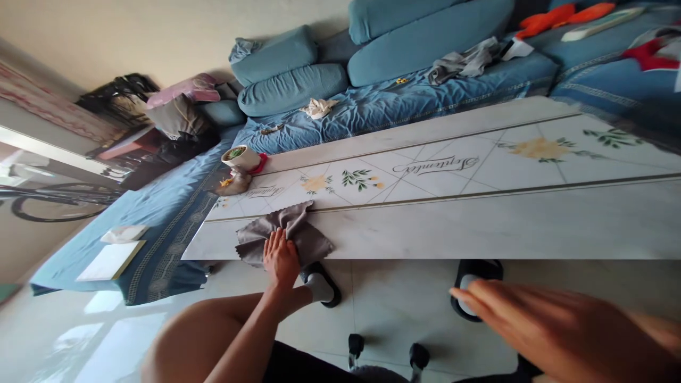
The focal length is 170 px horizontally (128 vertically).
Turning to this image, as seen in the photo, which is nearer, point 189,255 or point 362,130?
point 189,255

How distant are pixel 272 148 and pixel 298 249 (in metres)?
0.936

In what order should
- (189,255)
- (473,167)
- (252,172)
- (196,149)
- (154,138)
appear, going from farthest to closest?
(154,138) > (196,149) > (252,172) > (189,255) > (473,167)

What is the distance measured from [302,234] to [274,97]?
4.579 feet

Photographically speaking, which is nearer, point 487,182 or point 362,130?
point 487,182

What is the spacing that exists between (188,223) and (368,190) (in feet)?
3.265

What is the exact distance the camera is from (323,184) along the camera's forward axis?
1.842 feet

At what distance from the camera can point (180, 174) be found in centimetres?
121.0

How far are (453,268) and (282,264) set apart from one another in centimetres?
65.1

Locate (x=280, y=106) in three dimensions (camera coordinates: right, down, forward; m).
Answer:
(-0.400, -0.859, 1.273)

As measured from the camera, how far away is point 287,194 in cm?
58.9

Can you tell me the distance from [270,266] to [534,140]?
0.789 metres

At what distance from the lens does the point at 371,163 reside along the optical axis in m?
0.552

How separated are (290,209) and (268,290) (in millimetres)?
267

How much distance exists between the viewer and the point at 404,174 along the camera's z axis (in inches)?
19.03

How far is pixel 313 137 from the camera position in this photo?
1.004 meters

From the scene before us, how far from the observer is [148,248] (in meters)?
0.757

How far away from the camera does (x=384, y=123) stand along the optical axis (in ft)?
2.990

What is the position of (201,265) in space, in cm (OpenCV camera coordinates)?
(-70.0, 53.5, 88.6)

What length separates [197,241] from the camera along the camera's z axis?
597 mm

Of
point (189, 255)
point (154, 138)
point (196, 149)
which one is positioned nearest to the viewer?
point (189, 255)

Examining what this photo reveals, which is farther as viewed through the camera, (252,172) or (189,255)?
(252,172)

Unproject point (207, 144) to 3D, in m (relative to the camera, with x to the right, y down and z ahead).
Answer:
(-1.068, -0.520, 1.420)
